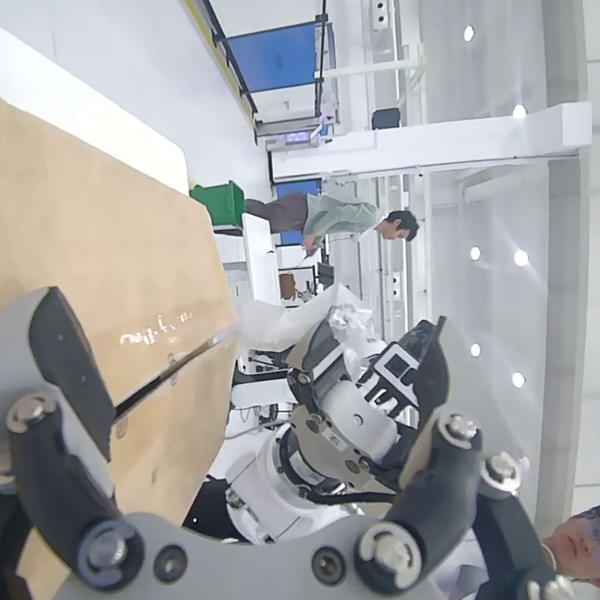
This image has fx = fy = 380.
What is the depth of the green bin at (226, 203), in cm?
205.8
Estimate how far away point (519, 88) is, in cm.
432.3
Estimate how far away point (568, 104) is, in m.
3.652
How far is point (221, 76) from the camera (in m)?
3.866
